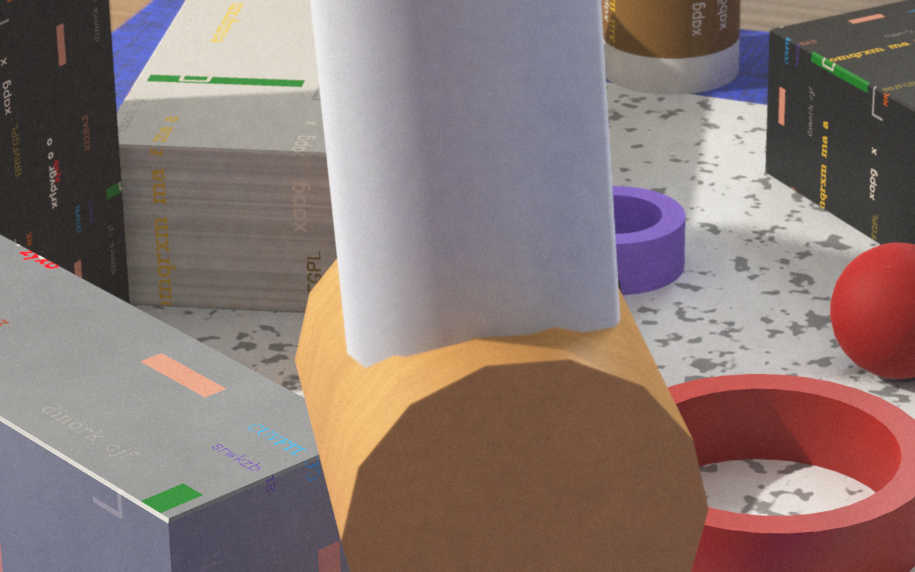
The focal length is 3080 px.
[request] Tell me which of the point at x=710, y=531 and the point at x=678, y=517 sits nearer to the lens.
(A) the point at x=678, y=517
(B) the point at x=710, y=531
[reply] A
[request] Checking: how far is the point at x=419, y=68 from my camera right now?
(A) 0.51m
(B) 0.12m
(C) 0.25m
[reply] A
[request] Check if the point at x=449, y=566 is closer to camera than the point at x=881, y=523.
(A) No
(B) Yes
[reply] B
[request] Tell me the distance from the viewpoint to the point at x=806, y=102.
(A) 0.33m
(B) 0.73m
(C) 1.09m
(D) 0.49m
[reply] C
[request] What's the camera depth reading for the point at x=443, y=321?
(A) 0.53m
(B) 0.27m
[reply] A
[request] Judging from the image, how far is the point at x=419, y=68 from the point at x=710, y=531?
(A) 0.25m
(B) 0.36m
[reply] B
